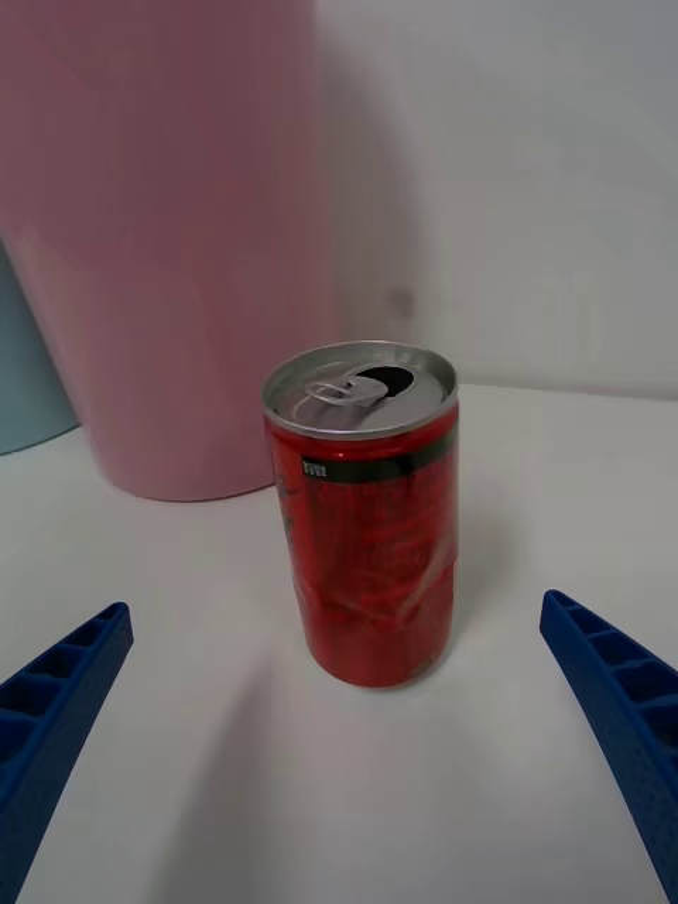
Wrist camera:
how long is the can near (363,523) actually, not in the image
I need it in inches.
About 4.4 in.
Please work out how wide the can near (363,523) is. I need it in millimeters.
roughly 52 mm
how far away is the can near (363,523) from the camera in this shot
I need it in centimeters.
Roughly 14.2 cm from the viewpoint.
